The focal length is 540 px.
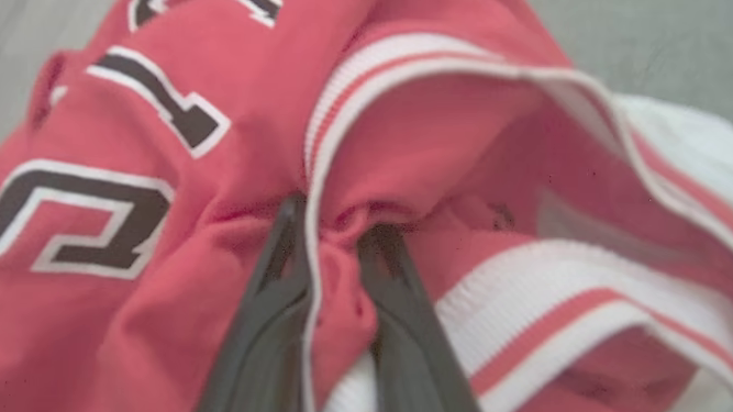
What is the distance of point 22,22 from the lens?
74.8cm

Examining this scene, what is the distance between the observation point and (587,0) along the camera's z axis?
0.190 metres

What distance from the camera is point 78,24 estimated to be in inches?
29.01

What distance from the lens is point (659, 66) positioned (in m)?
0.171

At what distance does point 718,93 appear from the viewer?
16.5 cm

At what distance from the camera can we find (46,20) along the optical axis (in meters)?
0.747

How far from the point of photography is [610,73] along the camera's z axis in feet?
0.563

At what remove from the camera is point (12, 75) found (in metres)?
0.704
